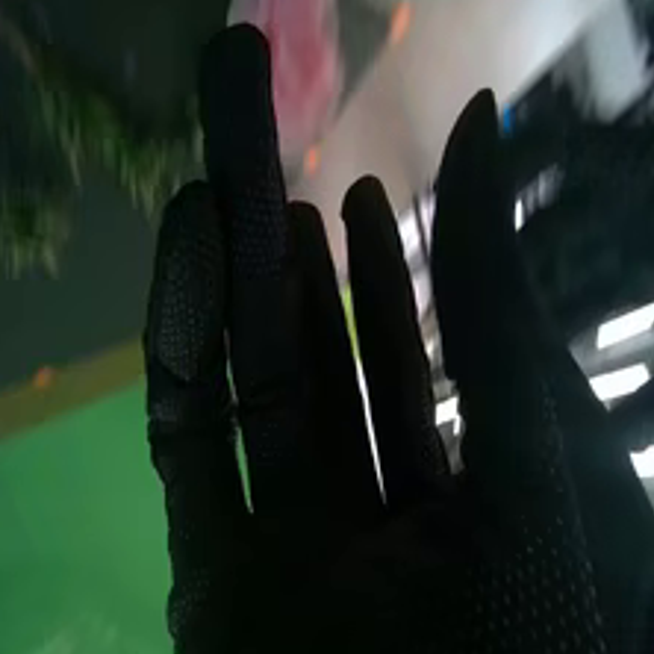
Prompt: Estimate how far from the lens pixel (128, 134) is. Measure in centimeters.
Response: 15.1 cm

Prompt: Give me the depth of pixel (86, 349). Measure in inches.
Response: 11.8 in

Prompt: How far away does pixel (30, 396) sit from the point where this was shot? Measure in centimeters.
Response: 31.5 cm

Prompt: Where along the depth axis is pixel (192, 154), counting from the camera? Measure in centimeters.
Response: 18.2 cm

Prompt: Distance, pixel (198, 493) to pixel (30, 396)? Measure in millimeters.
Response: 339 mm

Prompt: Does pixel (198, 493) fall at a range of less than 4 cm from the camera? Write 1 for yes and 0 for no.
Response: 0

